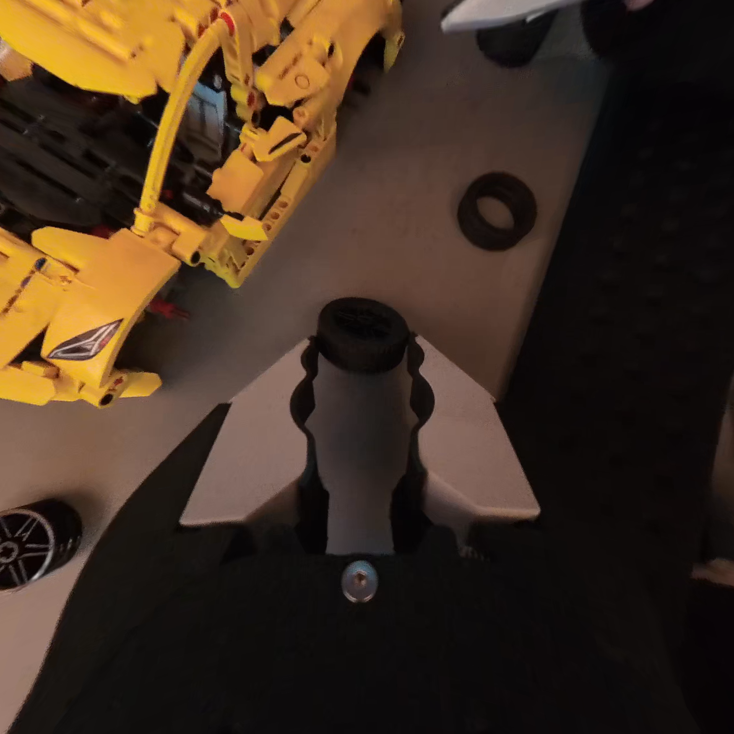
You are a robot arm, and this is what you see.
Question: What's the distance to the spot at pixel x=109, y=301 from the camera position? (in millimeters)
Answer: approximately 107 millimeters

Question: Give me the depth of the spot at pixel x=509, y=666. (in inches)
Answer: approximately 1.6 inches

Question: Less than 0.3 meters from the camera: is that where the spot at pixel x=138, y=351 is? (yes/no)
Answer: yes

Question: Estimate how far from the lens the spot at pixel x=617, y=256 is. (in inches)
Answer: approximately 6.6 inches

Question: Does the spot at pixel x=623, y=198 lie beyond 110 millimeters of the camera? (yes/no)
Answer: yes

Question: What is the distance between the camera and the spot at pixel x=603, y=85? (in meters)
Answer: approximately 0.215 meters

